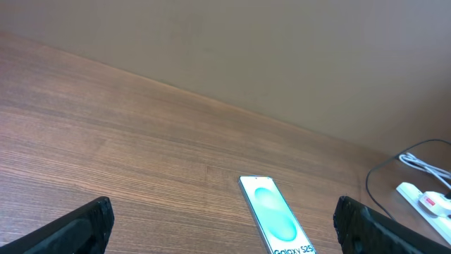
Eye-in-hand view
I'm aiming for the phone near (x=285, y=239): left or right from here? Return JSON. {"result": "right"}
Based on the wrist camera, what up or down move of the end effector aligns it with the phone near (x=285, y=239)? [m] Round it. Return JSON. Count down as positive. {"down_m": 0.20}
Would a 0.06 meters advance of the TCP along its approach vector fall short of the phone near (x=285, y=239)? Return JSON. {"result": true}
